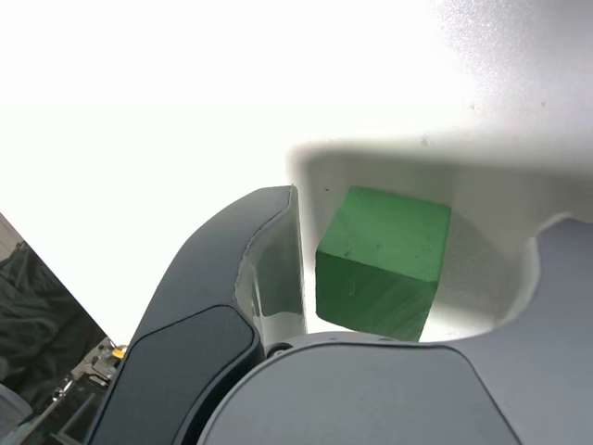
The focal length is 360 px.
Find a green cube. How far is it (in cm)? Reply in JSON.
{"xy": [382, 247], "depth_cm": 12.3}
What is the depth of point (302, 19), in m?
0.116
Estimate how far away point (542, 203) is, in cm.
12.1
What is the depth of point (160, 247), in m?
0.247
